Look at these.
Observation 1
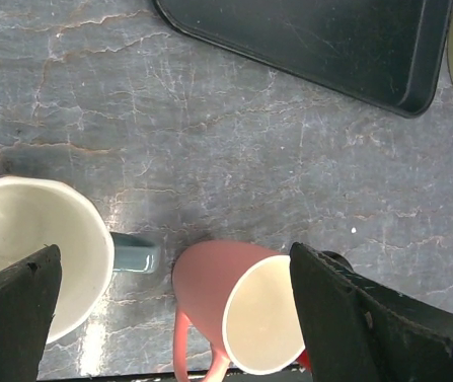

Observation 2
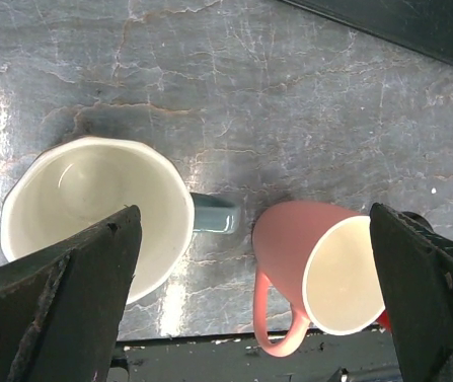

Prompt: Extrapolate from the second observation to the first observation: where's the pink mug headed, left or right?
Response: left

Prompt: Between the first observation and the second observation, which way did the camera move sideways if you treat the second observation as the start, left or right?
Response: right

